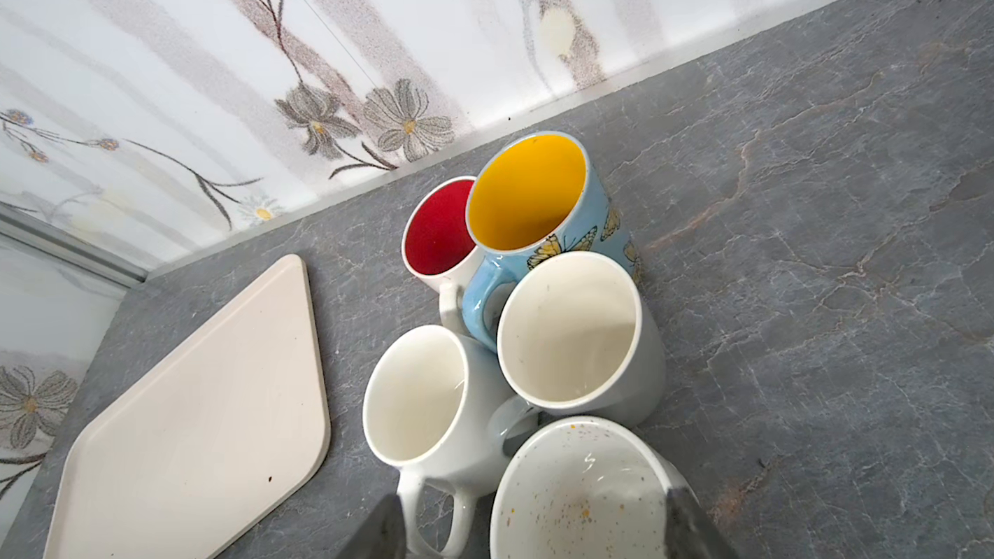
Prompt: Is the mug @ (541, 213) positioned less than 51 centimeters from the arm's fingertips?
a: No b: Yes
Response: b

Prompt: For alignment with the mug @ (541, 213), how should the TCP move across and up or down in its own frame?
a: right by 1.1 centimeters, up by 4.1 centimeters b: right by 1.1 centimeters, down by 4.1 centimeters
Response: b

